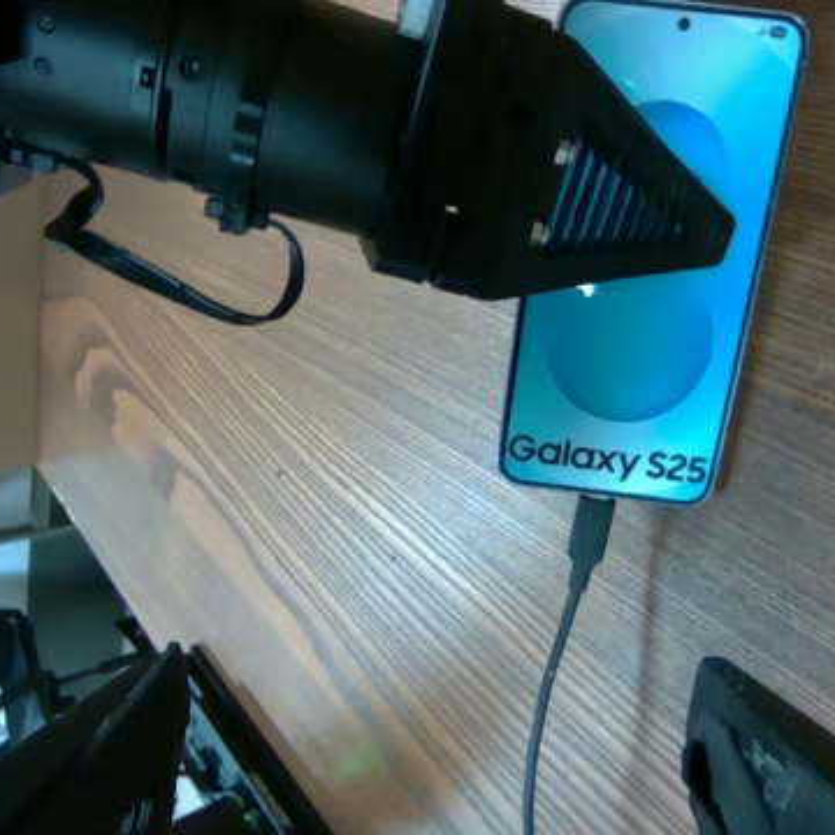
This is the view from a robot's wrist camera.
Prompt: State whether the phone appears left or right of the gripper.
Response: right

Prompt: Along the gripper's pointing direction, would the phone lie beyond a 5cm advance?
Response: yep

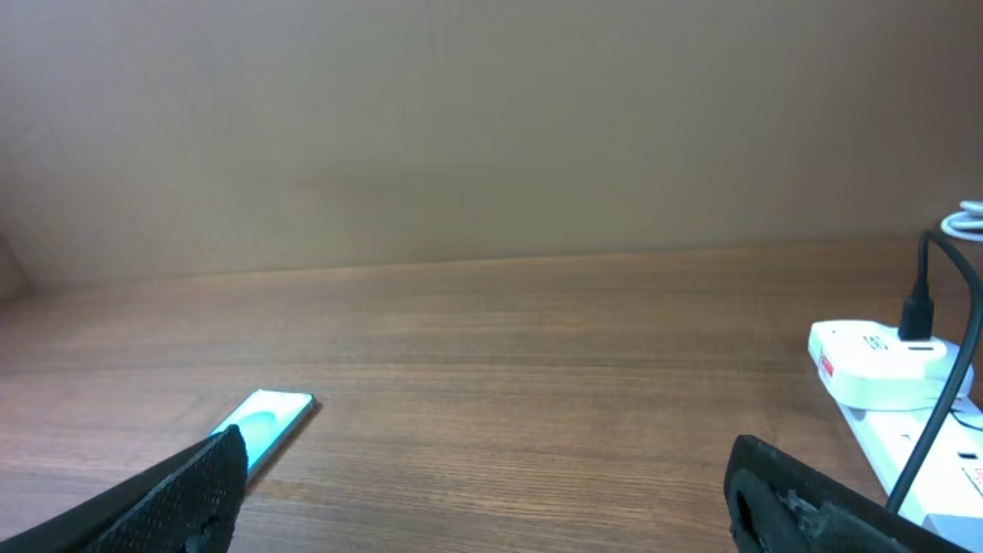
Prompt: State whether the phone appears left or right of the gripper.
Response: left

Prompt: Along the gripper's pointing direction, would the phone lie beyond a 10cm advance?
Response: yep

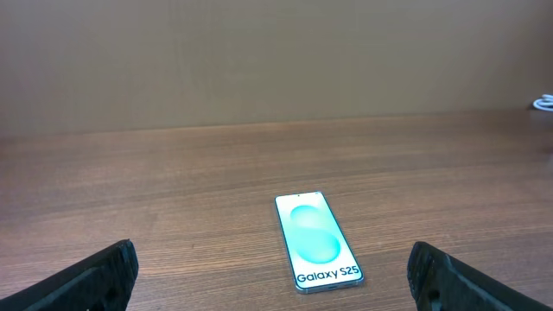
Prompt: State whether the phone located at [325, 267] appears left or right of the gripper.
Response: right

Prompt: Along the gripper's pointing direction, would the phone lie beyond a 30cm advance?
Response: nope

